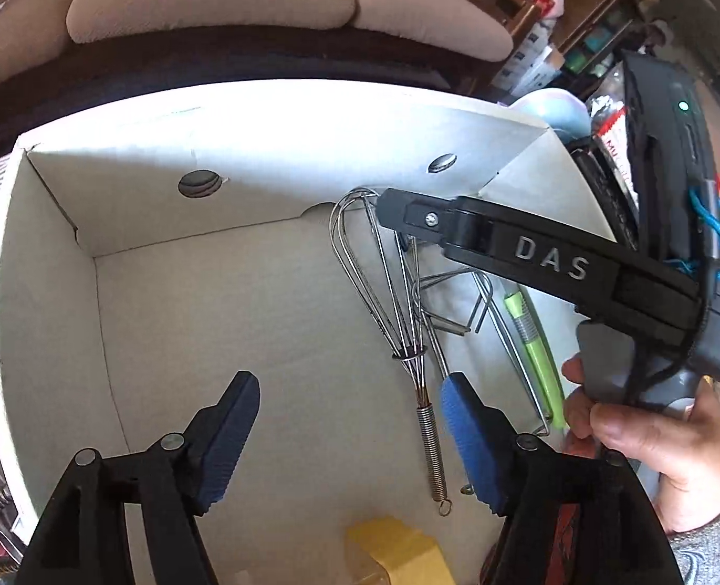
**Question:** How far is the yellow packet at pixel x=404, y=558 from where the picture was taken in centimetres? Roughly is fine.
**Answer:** 10

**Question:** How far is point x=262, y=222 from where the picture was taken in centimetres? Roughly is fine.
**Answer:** 19

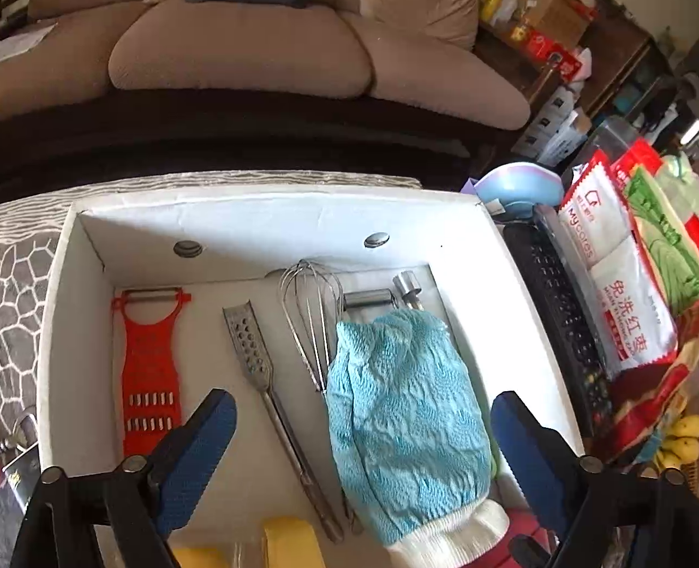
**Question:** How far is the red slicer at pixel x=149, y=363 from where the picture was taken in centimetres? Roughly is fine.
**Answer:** 21

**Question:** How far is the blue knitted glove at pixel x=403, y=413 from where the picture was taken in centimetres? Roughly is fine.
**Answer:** 23

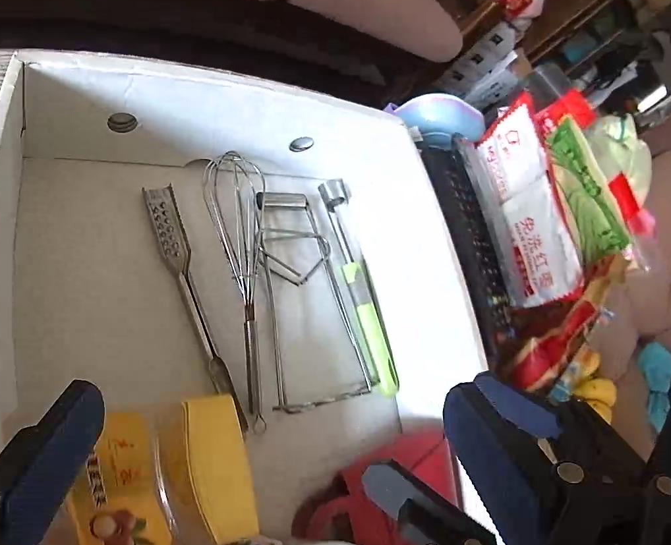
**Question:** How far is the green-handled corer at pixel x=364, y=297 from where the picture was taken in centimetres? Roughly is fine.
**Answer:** 35

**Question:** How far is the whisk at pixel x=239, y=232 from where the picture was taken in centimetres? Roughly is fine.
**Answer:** 32

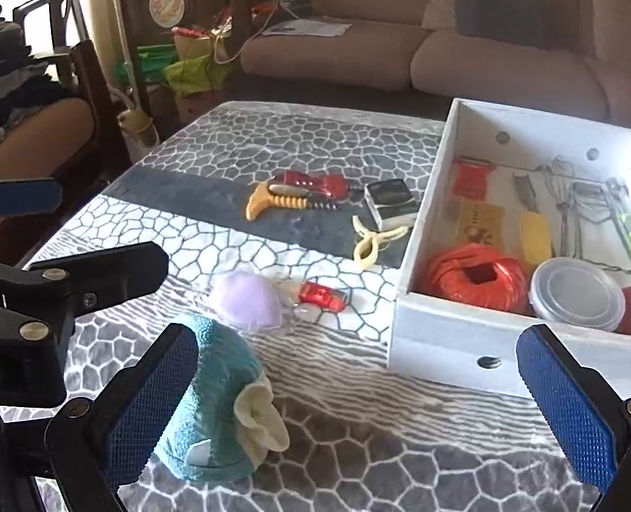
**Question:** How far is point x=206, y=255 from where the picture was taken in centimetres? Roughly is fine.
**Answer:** 45

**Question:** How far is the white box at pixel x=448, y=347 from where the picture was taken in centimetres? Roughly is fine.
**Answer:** 27

